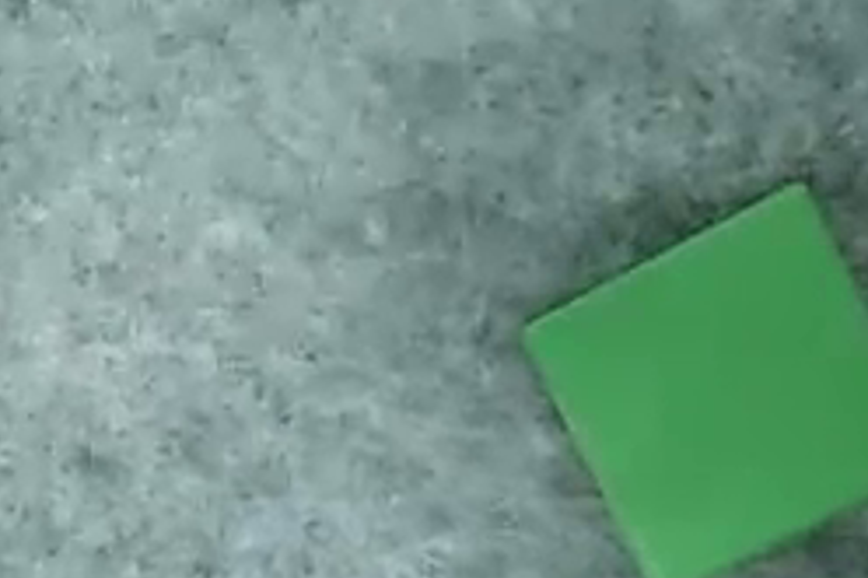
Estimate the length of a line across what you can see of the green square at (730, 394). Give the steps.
True size ≈ 3.6 cm
Edge pixels: (660, 254), (800, 533)
Size in the image = √((800 − 660)² + (533 − 254)²) = 312 px
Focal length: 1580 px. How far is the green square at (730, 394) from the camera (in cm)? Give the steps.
Distance from the camera = focal length × true size ÷ size in the image = 1580 × 3.6 ÷ 312 = 18.2 cm
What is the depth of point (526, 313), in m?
0.188
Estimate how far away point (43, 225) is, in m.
0.189
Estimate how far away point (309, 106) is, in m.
0.186
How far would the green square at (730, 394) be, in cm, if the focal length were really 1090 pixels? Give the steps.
Distance from the camera = focal length × true size ÷ size in the image = 1090 × 3.6 ÷ 312 = 12.6 cm
